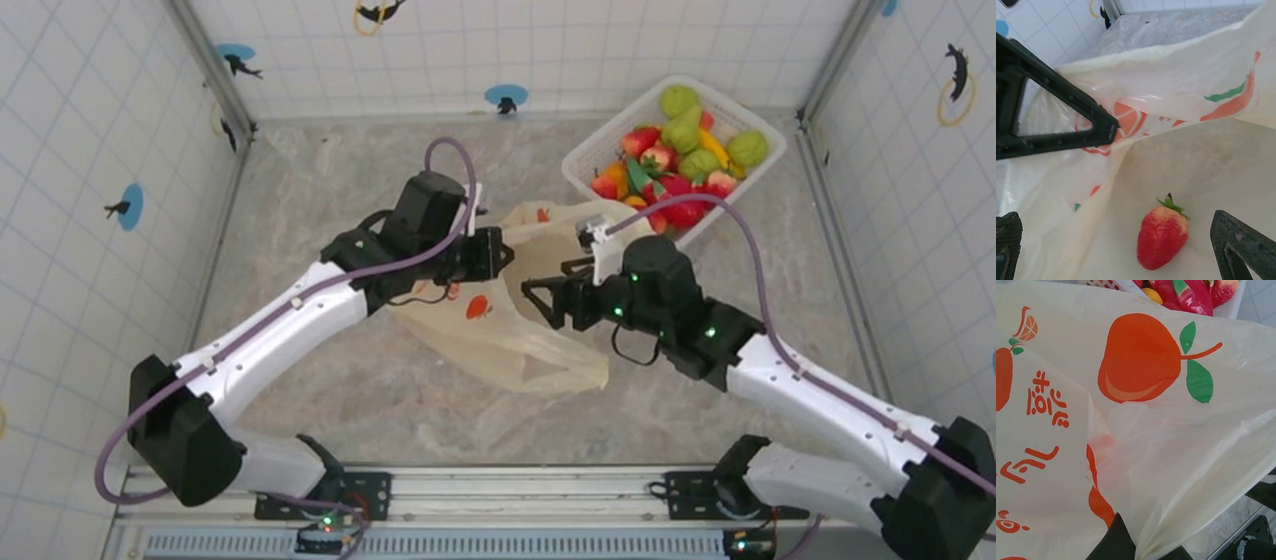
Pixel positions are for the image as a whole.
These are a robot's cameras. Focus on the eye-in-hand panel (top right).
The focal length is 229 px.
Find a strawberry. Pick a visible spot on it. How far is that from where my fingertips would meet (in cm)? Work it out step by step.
Where the fingertips would meet: pixel (1116, 223), depth ≈ 9.5 cm
Strawberry: pixel (1161, 238), depth ≈ 26.3 cm
Ahead = object depth - fingertip depth = 26.3 - 9.5 = 16.8 cm
Right of the fingertips ≈ 5.7 cm
Down from the fingertips ≈ 7.9 cm
Distance = √(ahead² + right² + down²) = √(16.8² + 5.7² + 7.9²) = 19.4 cm
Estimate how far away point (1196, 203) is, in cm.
30.4
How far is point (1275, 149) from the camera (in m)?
0.297
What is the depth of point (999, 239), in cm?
7.8
